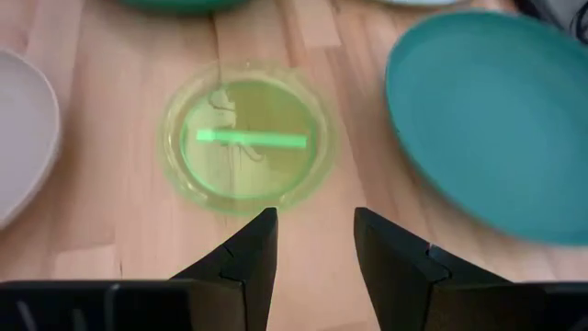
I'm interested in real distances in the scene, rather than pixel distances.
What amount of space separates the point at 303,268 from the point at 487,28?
32.2 cm

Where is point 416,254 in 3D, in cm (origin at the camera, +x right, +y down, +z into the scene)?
(2.9, 2.0, 7.0)

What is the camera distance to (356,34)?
33.2cm

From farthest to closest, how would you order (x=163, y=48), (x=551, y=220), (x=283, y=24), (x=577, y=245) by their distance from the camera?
1. (x=283, y=24)
2. (x=163, y=48)
3. (x=551, y=220)
4. (x=577, y=245)

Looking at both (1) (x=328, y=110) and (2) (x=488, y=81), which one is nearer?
(1) (x=328, y=110)

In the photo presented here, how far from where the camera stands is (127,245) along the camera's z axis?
22.2 centimetres

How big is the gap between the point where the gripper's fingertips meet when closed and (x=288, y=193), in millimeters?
142

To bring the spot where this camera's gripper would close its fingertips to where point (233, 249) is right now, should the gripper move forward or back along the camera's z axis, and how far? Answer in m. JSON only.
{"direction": "back", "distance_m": 0.038}

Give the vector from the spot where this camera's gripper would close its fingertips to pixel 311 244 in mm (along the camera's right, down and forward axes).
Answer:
(5, 42, 127)

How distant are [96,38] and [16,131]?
0.12 m

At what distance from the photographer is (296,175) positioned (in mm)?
258

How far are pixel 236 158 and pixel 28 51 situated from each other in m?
0.23

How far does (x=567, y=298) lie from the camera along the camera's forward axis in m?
0.04

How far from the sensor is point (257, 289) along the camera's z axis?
0.07m

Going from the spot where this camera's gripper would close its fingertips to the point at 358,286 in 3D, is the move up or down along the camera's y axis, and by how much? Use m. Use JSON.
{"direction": "down", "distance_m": 0.072}

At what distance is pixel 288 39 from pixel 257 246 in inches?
11.57

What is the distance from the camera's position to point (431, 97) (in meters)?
0.30

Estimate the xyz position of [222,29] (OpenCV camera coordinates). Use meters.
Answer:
(-0.074, -0.147, 0.317)

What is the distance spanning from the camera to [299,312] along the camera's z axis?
21.6 centimetres

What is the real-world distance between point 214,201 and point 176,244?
0.04 m

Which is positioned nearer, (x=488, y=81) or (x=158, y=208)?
(x=158, y=208)

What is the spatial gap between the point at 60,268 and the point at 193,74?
194 millimetres

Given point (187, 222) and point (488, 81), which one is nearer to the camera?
point (187, 222)

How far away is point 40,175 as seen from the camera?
8.25 inches

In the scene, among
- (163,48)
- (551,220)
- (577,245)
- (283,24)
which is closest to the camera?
(577,245)

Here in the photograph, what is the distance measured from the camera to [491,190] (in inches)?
10.64

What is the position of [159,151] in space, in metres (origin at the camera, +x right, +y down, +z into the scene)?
(-0.114, -0.014, 0.255)
